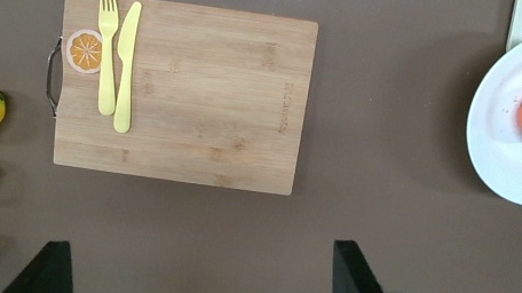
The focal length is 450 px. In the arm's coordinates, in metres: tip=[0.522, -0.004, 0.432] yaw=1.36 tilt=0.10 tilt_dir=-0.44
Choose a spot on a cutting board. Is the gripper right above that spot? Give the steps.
Cutting board: at (221, 74)
Spot straight below the gripper: (230, 71)
Offset right in the image ≈ -0.013 m
Offset up in the image ≈ -0.004 m
Image right, in the arm's axes = (cos(yaw), sin(yaw)) = (cos(1.36), sin(1.36)) = (0.209, 0.978)
Image up, in the arm's axes = (-sin(yaw), cos(yaw)) = (-0.978, 0.209)
Move = offset right × image right + offset up × image up = -0.013 × (0.209, 0.978) + (-0.004) × (-0.978, 0.209) = (0.001, -0.014) m
New position = tip + move = (0.522, -0.004) + (0.001, -0.014) = (0.523, -0.018) m
Length of the move = √(0.001² + (-0.014)²) = 0.014 m
Lined up (within 0.02 m)? 0.014 < 0.02, so yes
